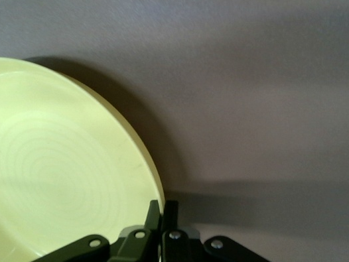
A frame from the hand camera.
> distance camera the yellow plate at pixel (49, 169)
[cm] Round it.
18cm.
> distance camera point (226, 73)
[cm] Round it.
12cm.
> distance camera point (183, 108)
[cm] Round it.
14cm.
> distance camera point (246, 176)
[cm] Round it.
14cm.
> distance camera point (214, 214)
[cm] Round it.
16cm.
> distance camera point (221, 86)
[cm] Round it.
13cm.
